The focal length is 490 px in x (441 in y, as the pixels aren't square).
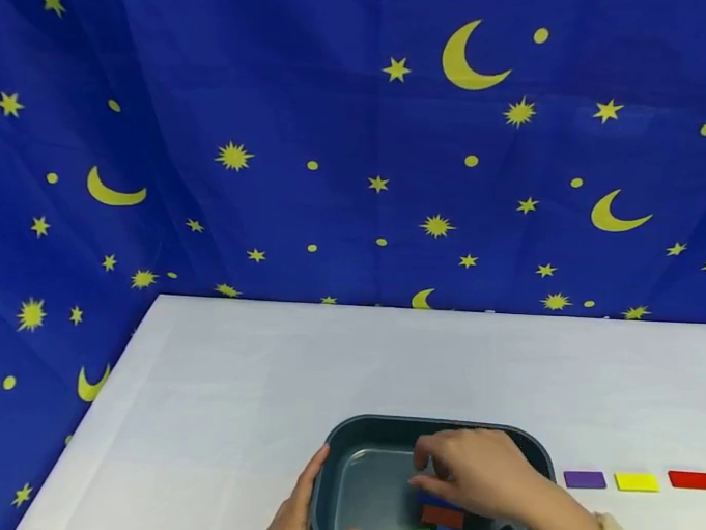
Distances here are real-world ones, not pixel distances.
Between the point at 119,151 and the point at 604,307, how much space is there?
69.5 cm

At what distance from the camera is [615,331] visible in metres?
0.715

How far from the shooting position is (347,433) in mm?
589

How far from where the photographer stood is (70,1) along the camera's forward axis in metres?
0.466

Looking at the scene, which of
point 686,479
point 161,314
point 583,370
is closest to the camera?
point 686,479

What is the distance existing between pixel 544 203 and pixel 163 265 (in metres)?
0.555

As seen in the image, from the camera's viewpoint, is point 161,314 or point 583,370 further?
point 161,314

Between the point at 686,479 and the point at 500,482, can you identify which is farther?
the point at 686,479

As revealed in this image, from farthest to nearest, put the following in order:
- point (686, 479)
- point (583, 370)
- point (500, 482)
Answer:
point (583, 370)
point (686, 479)
point (500, 482)

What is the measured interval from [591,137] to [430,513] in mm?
487

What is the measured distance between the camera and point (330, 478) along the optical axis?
0.552 metres

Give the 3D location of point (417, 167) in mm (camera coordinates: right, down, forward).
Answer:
(77, -129, 592)

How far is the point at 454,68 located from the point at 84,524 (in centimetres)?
65.7

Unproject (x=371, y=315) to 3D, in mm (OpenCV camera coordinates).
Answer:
(30, 88, 759)

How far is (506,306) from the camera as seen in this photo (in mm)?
740

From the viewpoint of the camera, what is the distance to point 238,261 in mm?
709

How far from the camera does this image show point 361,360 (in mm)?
687

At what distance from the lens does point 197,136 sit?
1.843 feet

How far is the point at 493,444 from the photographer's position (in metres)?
0.412

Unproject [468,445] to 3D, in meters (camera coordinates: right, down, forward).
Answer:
(0.100, 0.175, 0.412)

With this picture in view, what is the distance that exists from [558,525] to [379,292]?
1.477 ft

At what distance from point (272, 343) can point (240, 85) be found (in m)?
0.382

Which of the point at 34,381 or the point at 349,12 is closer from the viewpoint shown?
the point at 349,12
